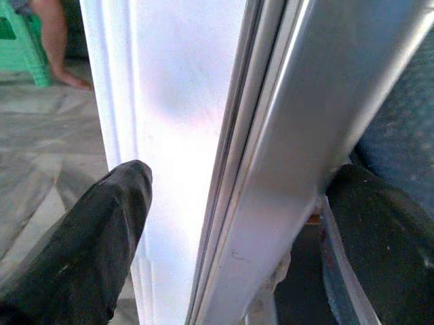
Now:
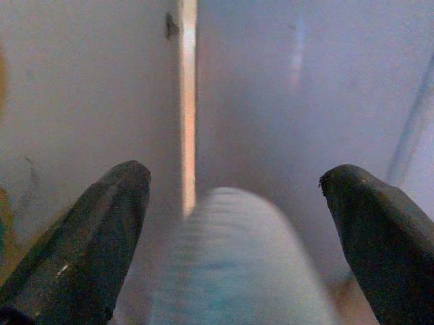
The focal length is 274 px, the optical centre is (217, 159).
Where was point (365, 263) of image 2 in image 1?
on the gripper
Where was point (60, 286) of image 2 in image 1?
on the gripper
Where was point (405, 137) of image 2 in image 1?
out of view
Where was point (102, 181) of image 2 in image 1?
on the gripper
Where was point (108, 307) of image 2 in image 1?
on the gripper
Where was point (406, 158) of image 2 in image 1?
out of view
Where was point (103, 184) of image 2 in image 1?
on the gripper
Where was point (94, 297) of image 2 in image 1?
on the gripper
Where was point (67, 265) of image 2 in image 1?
on the gripper
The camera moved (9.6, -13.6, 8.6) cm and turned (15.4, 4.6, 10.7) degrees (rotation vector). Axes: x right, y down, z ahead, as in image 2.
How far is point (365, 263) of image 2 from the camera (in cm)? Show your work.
Match in image 1: it moves with the camera, so can't triangulate
Estimated depth ≈ 7.6 cm
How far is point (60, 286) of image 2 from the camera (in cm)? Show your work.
Match in image 1: it moves with the camera, so can't triangulate
Estimated depth ≈ 5.6 cm
